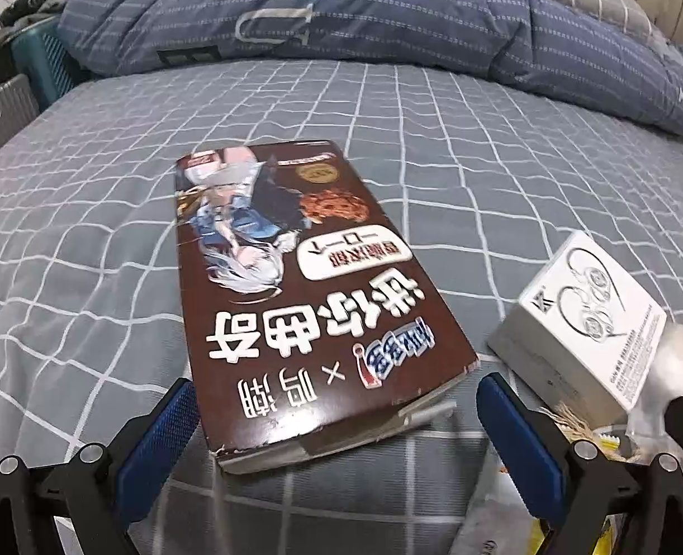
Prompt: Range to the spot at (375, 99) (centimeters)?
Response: The camera is 39.8 cm from the spot at (375, 99).

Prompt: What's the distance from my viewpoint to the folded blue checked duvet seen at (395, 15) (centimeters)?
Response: Roughly 44.9 cm from the viewpoint.

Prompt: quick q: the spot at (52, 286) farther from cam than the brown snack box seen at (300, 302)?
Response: yes

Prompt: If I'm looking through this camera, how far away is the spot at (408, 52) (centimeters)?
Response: It's roughly 50.2 cm from the lens.

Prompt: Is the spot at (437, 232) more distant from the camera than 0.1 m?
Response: yes

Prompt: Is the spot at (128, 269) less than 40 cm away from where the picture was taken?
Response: yes

